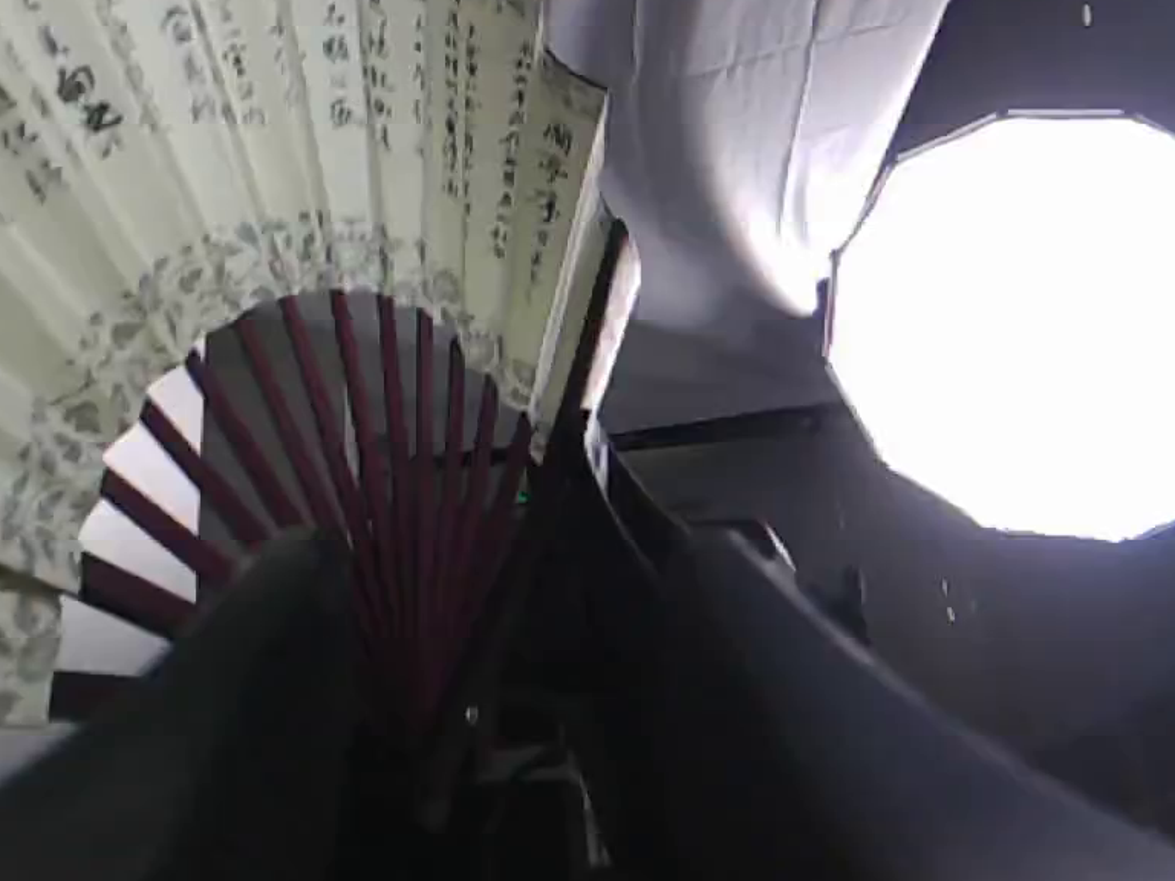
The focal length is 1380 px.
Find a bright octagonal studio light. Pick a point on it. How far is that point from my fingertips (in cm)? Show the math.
Where the fingertips would meet: pixel (510, 633), depth ≈ 12.2 cm
Bright octagonal studio light: pixel (1074, 347), depth ≈ 264.0 cm
Ahead = object depth − fingertip depth = 264.0 − 12.2 = 251.8 cm
Right of the fingertips ≈ 111.1 cm
Down from the fingertips ≈ 6.2 cm
Distance = √(ahead² + right² + down²) = √(251.8² + 111.1² + 6.2²) = 275.3 cm
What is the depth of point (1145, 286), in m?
2.620
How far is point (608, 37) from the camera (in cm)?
196.5
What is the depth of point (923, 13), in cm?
209.4
